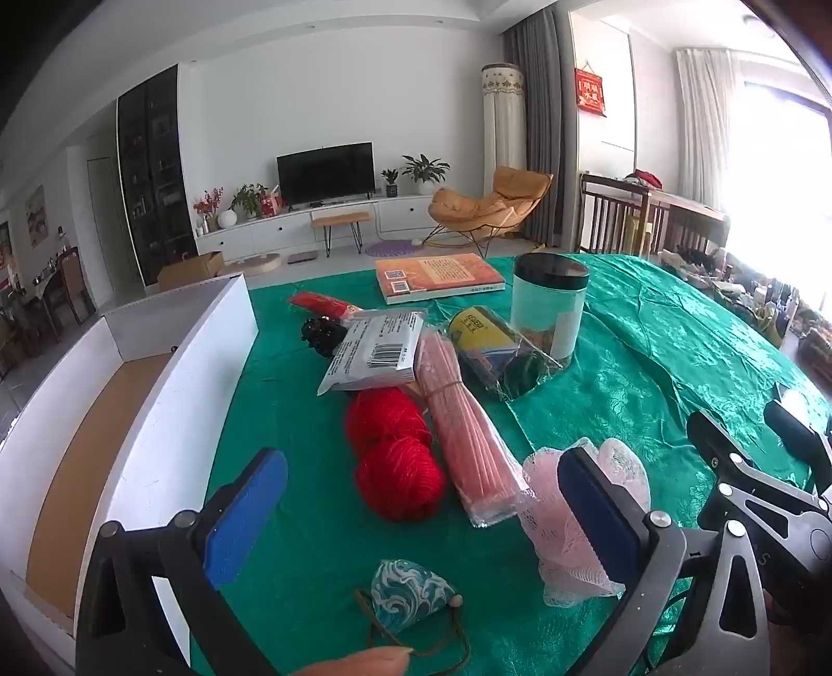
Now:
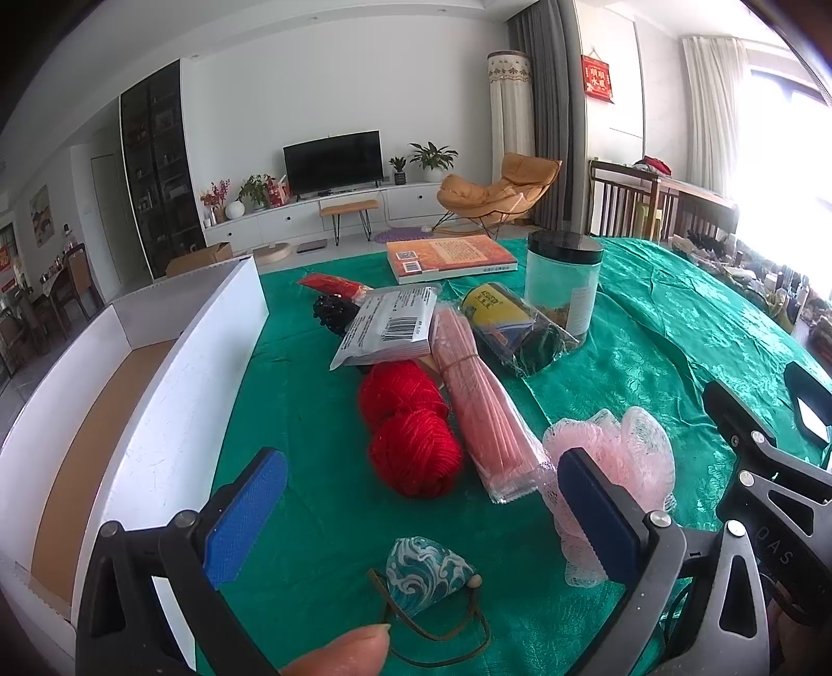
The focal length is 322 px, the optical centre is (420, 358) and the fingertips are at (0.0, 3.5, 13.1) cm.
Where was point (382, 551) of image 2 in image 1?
[368, 572]
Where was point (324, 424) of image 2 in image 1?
[312, 446]
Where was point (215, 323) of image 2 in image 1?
[206, 342]
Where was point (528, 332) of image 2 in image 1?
[512, 358]
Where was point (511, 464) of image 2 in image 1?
[492, 490]
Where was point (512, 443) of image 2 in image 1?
[493, 470]
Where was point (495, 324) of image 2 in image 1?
[480, 349]
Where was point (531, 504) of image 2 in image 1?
[511, 528]
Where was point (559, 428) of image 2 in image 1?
[539, 457]
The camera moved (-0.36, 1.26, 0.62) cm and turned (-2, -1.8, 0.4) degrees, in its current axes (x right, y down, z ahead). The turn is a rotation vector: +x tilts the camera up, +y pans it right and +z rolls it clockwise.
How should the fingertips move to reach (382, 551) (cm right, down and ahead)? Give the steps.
Same point in image 1: (368, 572)
Lens distortion: too large to triangulate
Depth ≈ 17.7 cm
Right of the camera ≈ -2.4 cm
Down from the camera ≈ 12.3 cm
Offset = (right, down, depth) − fingertips = (-2.4, 12.3, 17.7) − (0.0, 3.5, 13.1) = (-2.4, 8.8, 4.6) cm
Between the fingers? no
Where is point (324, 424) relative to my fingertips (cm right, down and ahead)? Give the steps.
Same point in image 1: (312, 446)
Lens distortion: too large to triangulate
Depth ≈ 27.0 cm
Right of the camera ≈ -8.5 cm
Down from the camera ≈ 5.8 cm
Offset = (right, down, depth) − fingertips = (-8.5, 5.8, 27.0) − (0.0, 3.5, 13.1) = (-8.5, 2.3, 13.9) cm
Between the fingers? no
